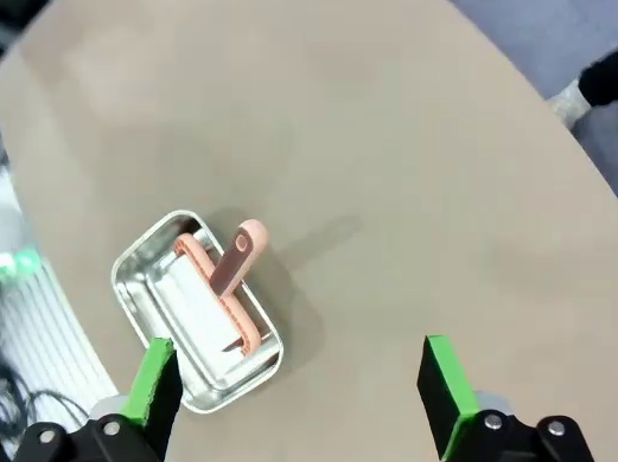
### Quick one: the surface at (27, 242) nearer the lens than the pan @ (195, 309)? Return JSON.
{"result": false}

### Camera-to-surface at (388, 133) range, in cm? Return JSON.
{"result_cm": 43.0}

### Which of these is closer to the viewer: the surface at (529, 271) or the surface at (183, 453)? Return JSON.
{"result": "surface at (529, 271)"}

